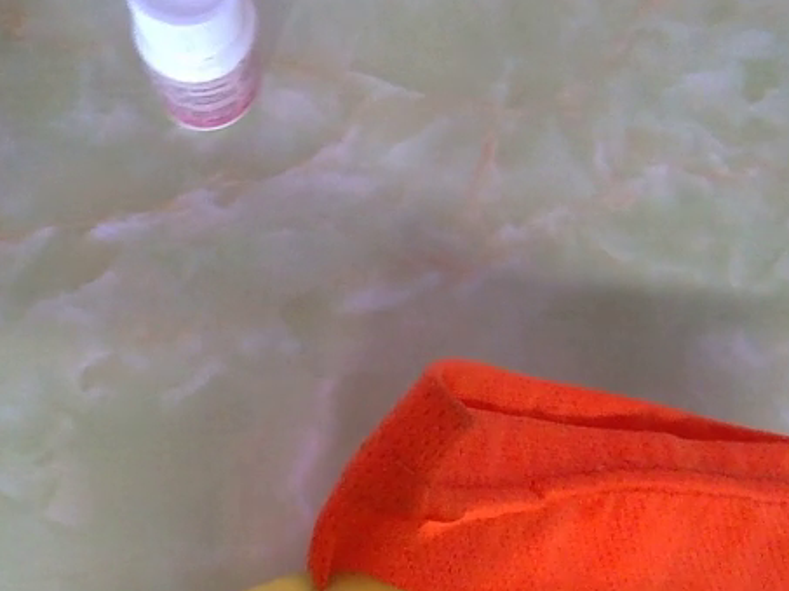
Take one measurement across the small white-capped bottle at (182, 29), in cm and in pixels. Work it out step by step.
Real size ≈ 2.8 cm
Endpoints: (132, 39), (254, 16)
Size in pixels = √((254 - 132)² + (39 - 16)²) = 124 px
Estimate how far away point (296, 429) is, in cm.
18.2
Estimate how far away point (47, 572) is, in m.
0.175
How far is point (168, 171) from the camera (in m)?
0.186
